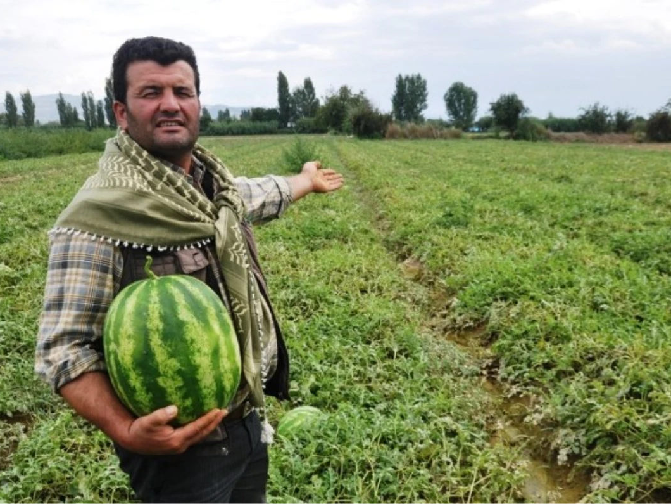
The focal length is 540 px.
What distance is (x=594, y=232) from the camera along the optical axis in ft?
27.6

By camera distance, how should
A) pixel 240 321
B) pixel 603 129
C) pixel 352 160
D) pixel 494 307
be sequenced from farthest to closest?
pixel 603 129 → pixel 352 160 → pixel 494 307 → pixel 240 321

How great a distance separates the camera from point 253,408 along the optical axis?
195cm

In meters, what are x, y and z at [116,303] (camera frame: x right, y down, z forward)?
(-0.62, 0.15, 1.54)

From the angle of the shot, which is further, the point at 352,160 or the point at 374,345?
the point at 352,160

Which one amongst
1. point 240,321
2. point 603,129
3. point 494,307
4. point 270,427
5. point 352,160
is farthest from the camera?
point 603,129

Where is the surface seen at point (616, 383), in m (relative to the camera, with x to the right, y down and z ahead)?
(2.08, 0.97, 3.90)

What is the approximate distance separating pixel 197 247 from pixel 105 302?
349 mm

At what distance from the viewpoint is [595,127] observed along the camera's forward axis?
181ft

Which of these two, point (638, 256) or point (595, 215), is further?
point (595, 215)

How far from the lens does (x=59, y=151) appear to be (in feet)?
120

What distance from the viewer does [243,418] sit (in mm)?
1994

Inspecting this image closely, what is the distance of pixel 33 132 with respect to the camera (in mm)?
39190

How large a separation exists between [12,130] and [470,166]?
34620 millimetres

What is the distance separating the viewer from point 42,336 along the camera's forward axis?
155cm

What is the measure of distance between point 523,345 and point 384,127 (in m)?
53.6

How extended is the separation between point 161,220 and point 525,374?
362 cm

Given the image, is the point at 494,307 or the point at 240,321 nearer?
the point at 240,321

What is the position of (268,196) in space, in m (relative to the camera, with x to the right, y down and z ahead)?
(-0.33, -0.27, 2.64)

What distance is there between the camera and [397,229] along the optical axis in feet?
31.4

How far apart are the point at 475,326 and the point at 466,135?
57474 millimetres

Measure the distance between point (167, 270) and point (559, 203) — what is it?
34.3 ft

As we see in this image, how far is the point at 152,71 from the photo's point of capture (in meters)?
1.81
